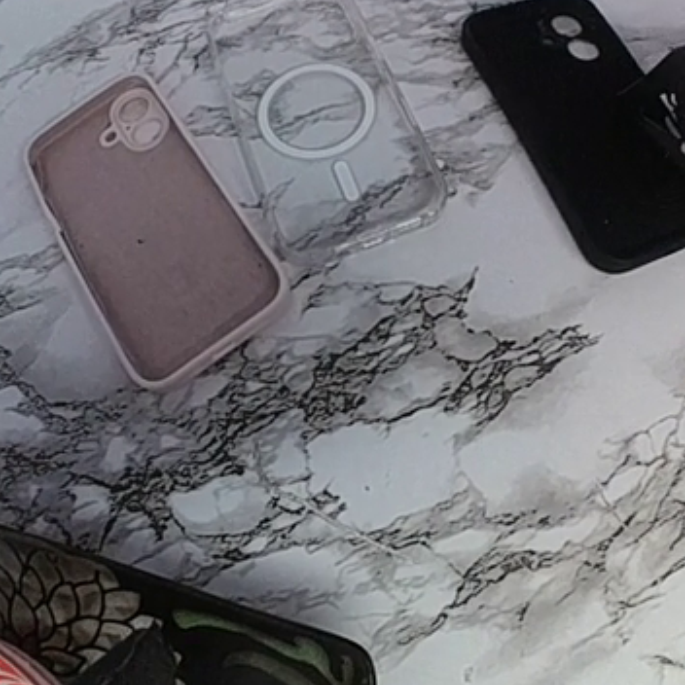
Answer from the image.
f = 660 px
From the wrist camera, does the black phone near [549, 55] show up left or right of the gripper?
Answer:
Right
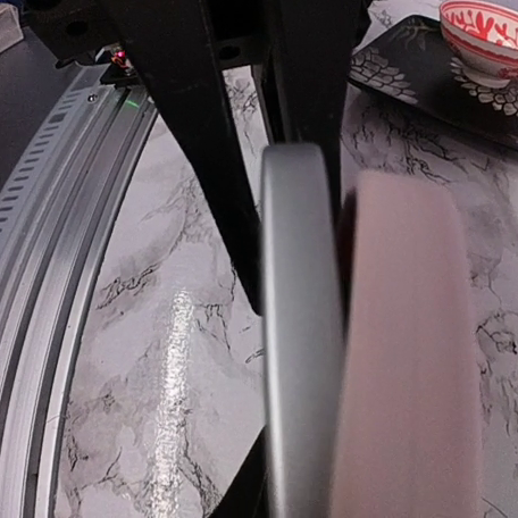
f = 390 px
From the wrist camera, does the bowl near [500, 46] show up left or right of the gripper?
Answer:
Right
